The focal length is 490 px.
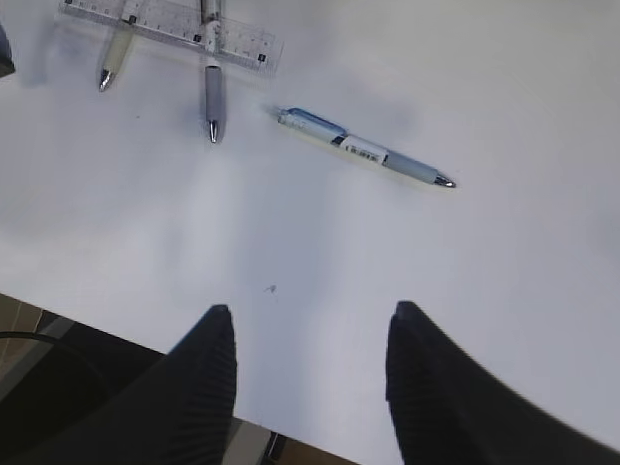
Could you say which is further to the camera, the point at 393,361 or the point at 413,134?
the point at 413,134

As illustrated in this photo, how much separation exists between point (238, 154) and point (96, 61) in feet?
0.424

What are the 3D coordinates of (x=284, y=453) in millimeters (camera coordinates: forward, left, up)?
(982, 50, -431)

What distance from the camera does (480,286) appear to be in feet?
1.179

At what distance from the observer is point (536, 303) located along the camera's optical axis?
357 mm

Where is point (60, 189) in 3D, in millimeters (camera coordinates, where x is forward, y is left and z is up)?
(372, 188, 33)

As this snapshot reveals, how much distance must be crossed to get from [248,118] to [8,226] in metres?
0.198

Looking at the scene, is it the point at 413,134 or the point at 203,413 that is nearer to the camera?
the point at 203,413

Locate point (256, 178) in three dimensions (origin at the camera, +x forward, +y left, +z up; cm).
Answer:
(36.6, 4.0, 4.1)

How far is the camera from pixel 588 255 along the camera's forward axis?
0.356 meters

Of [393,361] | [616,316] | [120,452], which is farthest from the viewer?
[616,316]

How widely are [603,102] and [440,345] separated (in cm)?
34.2

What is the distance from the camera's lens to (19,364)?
73.3cm

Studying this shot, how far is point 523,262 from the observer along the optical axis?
358mm

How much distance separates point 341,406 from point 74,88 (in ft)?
1.017

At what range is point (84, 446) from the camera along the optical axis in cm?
6.6

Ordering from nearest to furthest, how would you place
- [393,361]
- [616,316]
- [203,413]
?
[203,413] → [393,361] → [616,316]

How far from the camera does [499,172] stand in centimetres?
35.9

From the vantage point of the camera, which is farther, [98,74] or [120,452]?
[98,74]

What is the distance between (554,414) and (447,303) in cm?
10.7

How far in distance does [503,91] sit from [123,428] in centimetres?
35.9

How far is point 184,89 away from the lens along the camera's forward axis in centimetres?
36.8

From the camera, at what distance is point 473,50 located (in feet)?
1.182
